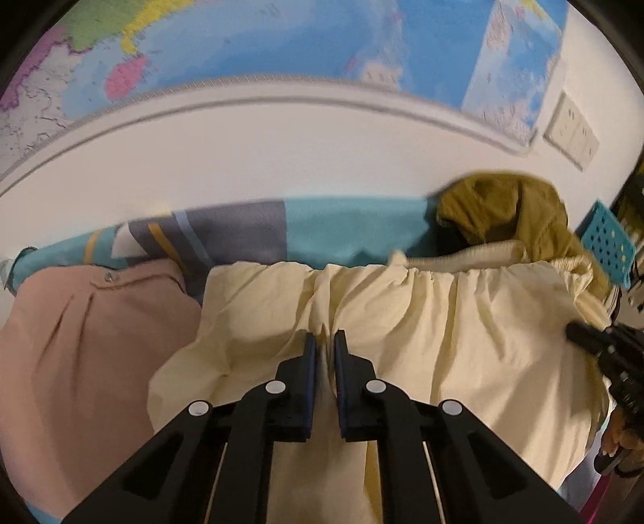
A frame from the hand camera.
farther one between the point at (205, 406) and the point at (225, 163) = the point at (225, 163)
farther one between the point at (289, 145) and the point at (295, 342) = the point at (289, 145)
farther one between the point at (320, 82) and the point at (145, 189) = the point at (145, 189)
